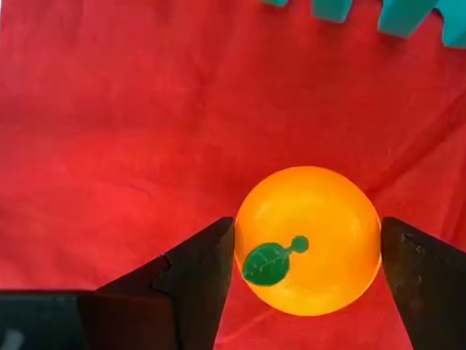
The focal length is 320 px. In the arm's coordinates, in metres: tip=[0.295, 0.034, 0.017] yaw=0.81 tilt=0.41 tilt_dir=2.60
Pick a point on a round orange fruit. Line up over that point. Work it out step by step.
Round orange fruit: at (306, 223)
Where the gripper would land: (300, 233)
Gap right in the image ~ 0.002 m
Gap up in the image ~ 0.005 m
Image right, in the arm's axes = (cos(yaw), sin(yaw)) = (cos(0.81), sin(0.81)) = (0.689, 0.724)
Image up, in the arm's axes = (-sin(yaw), cos(yaw)) = (-0.724, 0.689)
Move = gap right * image right + gap up * image up = 0.002 * (0.689, 0.724) + 0.005 * (-0.724, 0.689) = (-0.002, 0.005) m
New position = tip + move = (0.295, 0.034) + (-0.002, 0.005) = (0.293, 0.039) m
Length of the move = sqrt((-0.002)**2 + 0.005**2) = 0.005 m
Lined up before moving (within 0.02 m)? 0.005 < 0.02, so yes
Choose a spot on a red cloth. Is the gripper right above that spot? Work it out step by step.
Red cloth: at (157, 98)
Where the gripper would land: (300, 233)
Gap right in the image ~ -0.064 m
Gap up in the image ~ 0.057 m
Image right, in the arm's axes = (cos(yaw), sin(yaw)) = (cos(0.81), sin(0.81)) = (0.689, 0.724)
Image up, in the arm's axes = (-sin(yaw), cos(yaw)) = (-0.724, 0.689)
Move = gap right * image right + gap up * image up = -0.064 * (0.689, 0.724) + 0.057 * (-0.724, 0.689) = (-0.085, -0.007) m
New position = tip + move = (0.295, 0.034) + (-0.085, -0.007) = (0.210, 0.027) m
Length of the move = sqrt((-0.085)**2 + (-0.007)**2) = 0.085 m
Lined up (within 0.02 m)? 0.085 >= 0.02, so no
